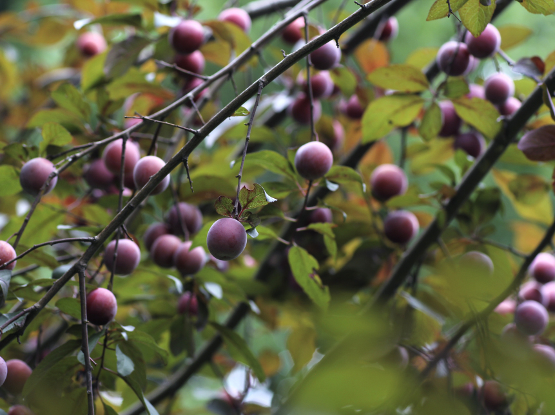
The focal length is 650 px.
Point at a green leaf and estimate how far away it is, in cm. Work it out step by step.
Pixel: (308, 276)
Edge pixels: (292, 246), (325, 307)
Span in the image = sqrt((325 - 292)**2 + (307 - 246)**2) = 69 px
Actual span ~ 4.8 cm
Depth = focal length * actual span / span in the image = 650 * 4.8 / 69 = 45.2 cm
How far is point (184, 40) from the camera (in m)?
0.525
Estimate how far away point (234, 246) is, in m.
0.333
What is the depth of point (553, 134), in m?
0.430
